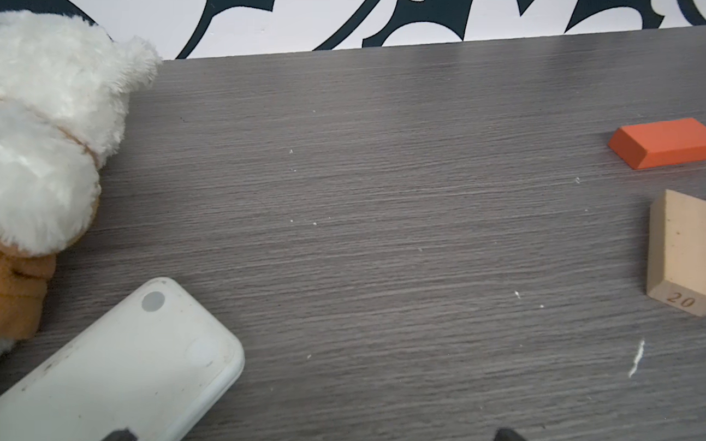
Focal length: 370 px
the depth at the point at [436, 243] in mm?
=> 232 millimetres
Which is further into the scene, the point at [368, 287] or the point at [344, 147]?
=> the point at [344, 147]
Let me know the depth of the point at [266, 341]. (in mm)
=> 177 millimetres
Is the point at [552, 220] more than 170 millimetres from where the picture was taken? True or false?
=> true
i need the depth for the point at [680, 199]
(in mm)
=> 247 millimetres
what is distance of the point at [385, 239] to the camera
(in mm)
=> 230 millimetres
